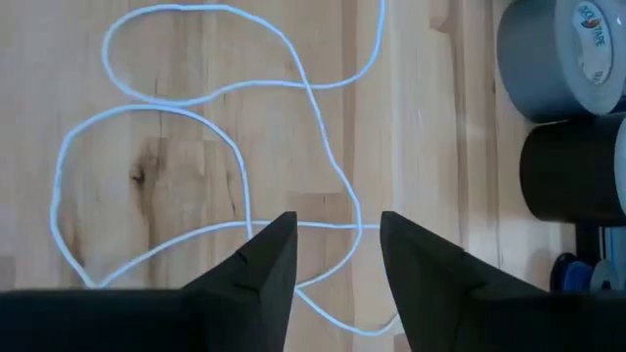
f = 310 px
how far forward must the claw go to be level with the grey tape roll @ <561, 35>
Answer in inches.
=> About 7.9 inches.
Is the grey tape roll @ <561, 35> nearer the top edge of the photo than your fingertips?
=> Yes.
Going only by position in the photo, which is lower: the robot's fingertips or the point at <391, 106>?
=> The robot's fingertips.
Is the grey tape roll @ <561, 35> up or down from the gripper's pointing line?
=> Up.
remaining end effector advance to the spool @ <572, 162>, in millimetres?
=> About 173 millimetres.
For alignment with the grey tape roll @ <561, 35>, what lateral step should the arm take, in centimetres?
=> 20.8 centimetres right.
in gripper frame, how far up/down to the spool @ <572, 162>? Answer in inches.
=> 1.3 inches down.
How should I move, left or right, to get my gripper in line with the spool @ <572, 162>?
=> Right.
